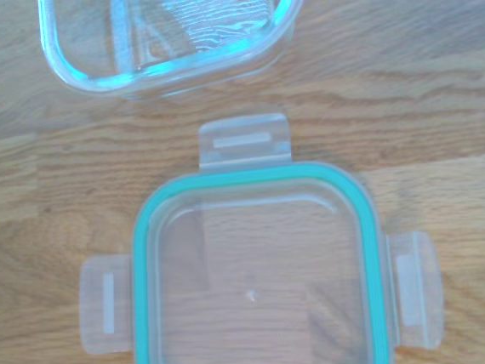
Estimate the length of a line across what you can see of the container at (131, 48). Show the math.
Physical size ≈ 12.0 cm
Edges: (43, 49), (282, 49)
Size in pixels = 282 - 43 = 239 px
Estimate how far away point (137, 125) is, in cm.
29.0
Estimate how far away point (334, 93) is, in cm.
26.2
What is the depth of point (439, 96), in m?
0.25
